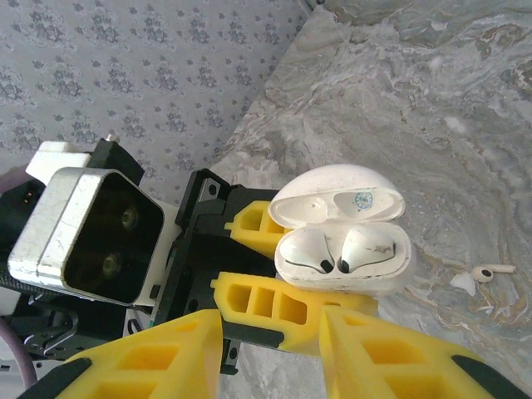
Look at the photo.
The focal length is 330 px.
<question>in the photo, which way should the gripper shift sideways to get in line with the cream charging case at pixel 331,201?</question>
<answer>right</answer>
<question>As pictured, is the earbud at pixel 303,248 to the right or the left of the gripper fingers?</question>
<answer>right</answer>
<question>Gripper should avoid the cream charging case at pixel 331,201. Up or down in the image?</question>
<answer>down</answer>
